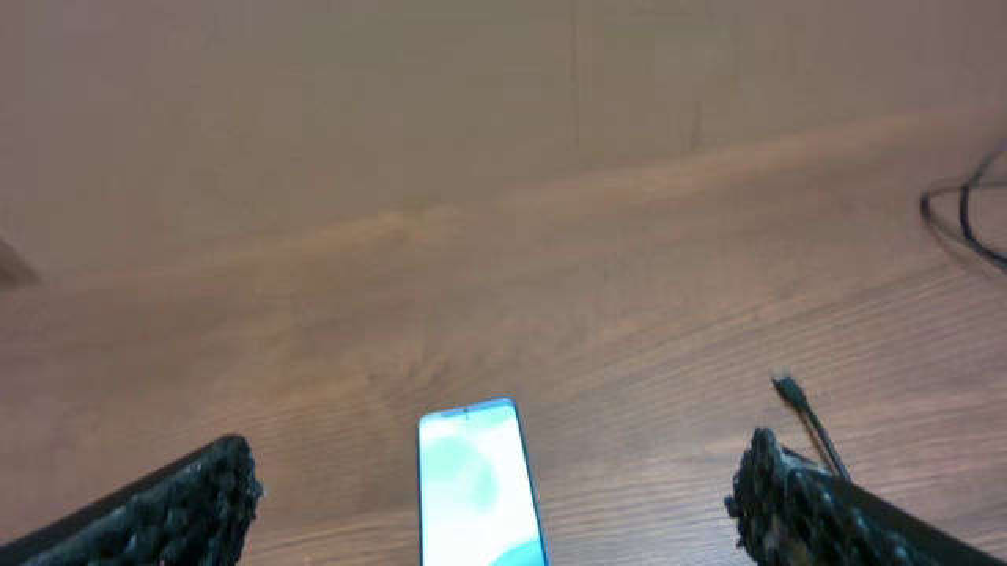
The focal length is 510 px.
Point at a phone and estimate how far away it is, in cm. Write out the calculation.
Position in the image: (480, 525)
Endpoints: (418, 485), (530, 481)
Span in pixels = √((530 − 418)² + (485 − 481)²) = 112 px
Real span ≈ 7.5 cm
Distance = focal length × real span / span in pixels = 510 × 7.5 / 112 = 34.2 cm
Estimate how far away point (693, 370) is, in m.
0.387
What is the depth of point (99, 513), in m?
0.064
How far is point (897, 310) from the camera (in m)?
0.401
